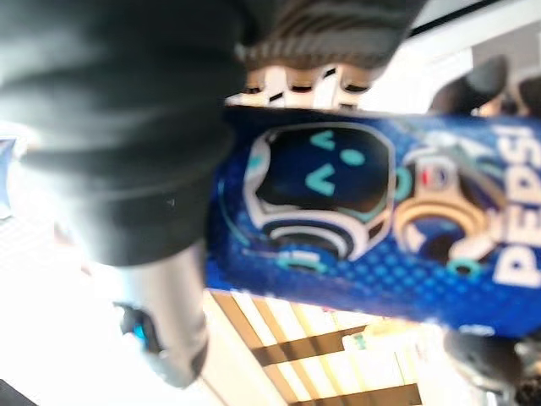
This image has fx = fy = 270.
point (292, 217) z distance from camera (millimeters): 74
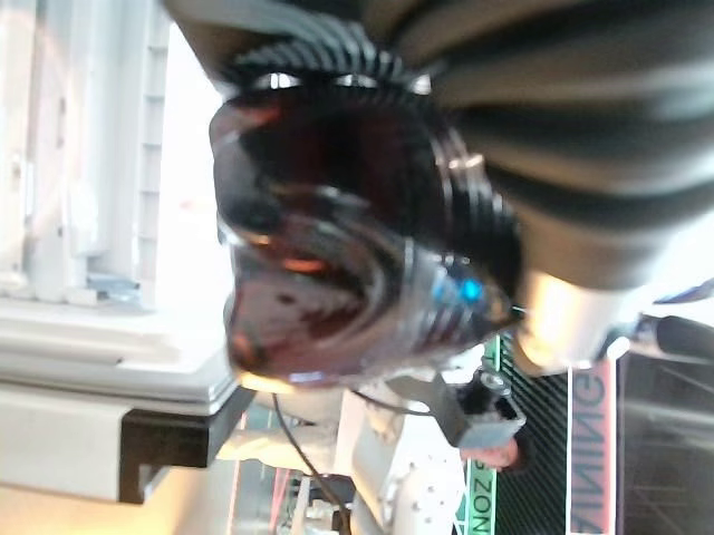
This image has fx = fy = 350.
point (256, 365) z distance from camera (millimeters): 74
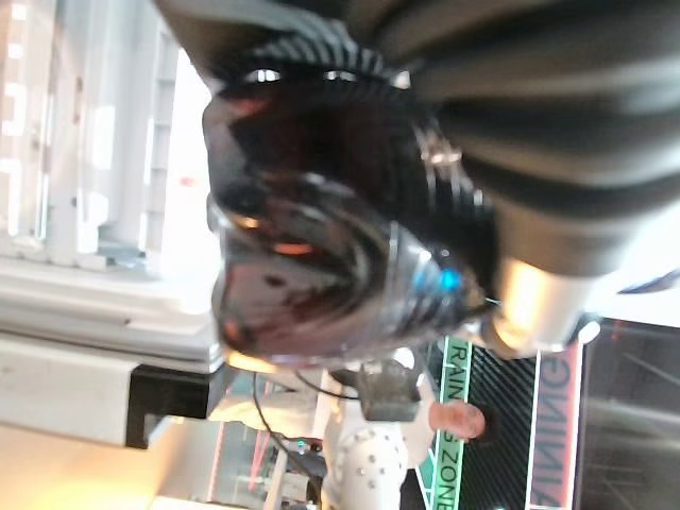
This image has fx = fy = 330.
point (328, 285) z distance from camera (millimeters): 74
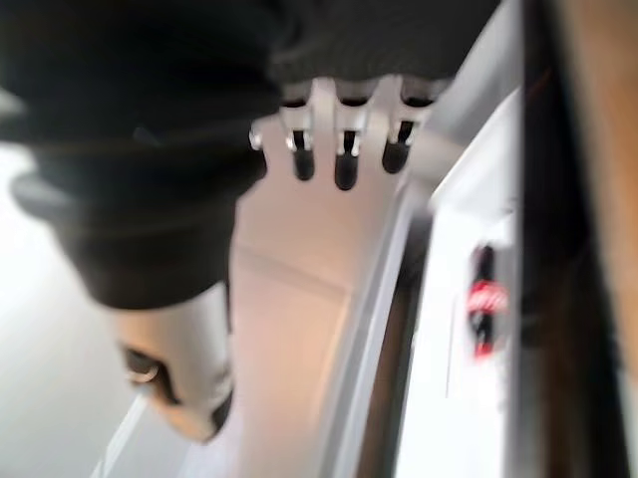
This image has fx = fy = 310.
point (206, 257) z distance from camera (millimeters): 69
